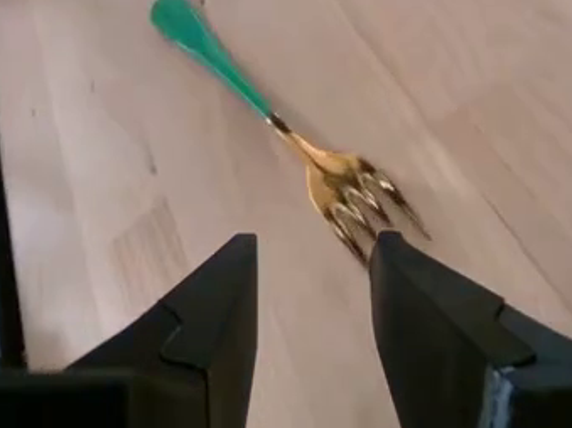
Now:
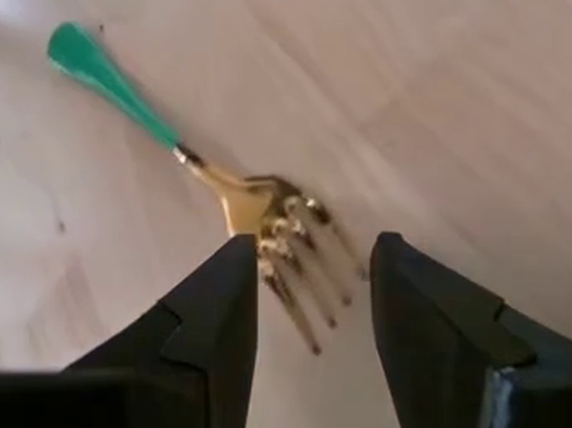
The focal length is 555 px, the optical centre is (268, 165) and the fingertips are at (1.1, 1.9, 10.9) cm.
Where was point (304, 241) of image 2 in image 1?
[377, 212]
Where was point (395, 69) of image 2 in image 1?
[464, 82]
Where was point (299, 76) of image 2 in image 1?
[382, 75]
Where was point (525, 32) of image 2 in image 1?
out of view
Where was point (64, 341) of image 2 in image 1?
[151, 265]
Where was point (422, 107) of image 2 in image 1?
[484, 118]
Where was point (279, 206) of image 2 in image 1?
[354, 179]
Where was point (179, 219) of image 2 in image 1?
[266, 177]
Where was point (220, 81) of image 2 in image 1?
[311, 67]
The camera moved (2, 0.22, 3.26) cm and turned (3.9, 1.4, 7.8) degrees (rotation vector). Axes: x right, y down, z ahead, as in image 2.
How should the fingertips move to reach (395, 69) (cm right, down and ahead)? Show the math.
In image 1: (464, 82)
Lens distortion: small
With the camera's turn undone = (464, 82) rotated by (-3.9, -1.4, -7.8) degrees = (437, 96)
Disparity in x = 437 - 395 = 42 px
Pixels from centre = 437 - 268 = 169 px
Depth = (focal length × move right - pixels from centre × move ahead) / disparity = (555 × 2 - 169 × 3.26) / 42 = (1110 - 550.94) / 42 = 559.06 / 42 = 13.3 cm
Right of the camera = (x - centre x) × depth / focal length = (395 - 268) × 13.3 / 555 = 3.0 cm
Down from the camera = (y - centre y) × depth / focal length = (69 - 165) × 13.3 / 555 = -2.3 cm
From the fingertips = (right, down, depth) - fingertips = (3.0, -2.3, 13.3) - (1.1, 1.9, 10.9) = (1.9, -4.2, 2.4) cm
Between the fingers? no
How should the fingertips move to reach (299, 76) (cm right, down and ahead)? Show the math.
In image 1: (382, 75)
Lens distortion: small
With the camera's turn undone = (382, 75) rotated by (-3.9, -1.4, -7.8) degrees = (356, 100)
Disparity in x = 356 - 299 = 57 px
Pixels from centre = 356 - 268 = 88 px
Depth = (focal length × move right - pixels from centre × move ahead) / disparity = (555 × 2 - 88 × 3.26) / 57 = (1110 - 286.88) / 57 = 823.12 / 57 = 14.4 cm
Right of the camera = (x - centre x) × depth / focal length = (299 - 268) × 14.4 / 555 = 0.8 cm
Down from the camera = (y - centre y) × depth / focal length = (76 - 165) × 14.4 / 555 = -2.3 cm
From the fingertips = (right, down, depth) - fingertips = (0.8, -2.3, 14.4) - (1.1, 1.9, 10.9) = (-0.3, -4.2, 3.5) cm
Between the fingers? no
